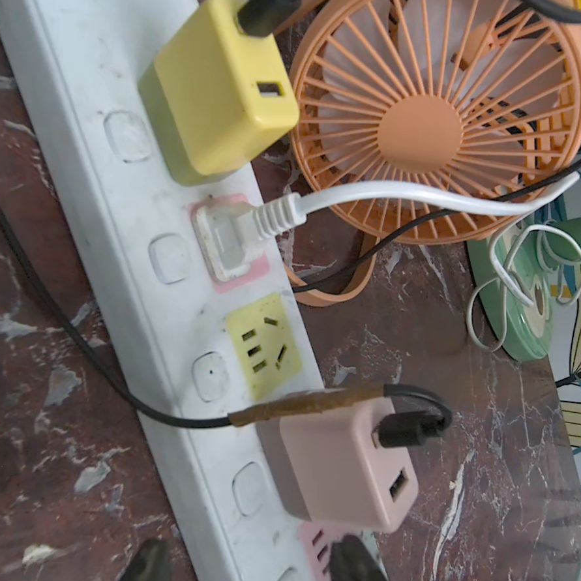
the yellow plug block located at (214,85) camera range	13.7 centimeters
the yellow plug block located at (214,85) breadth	5.0 centimeters
